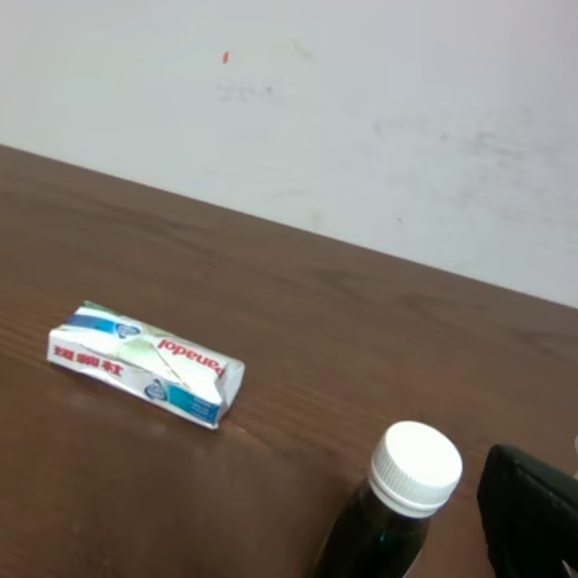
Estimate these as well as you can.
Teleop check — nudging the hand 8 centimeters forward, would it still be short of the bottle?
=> No.
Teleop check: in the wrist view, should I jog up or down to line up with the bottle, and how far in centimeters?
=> down 9.1
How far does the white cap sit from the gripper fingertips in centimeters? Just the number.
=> 11.5
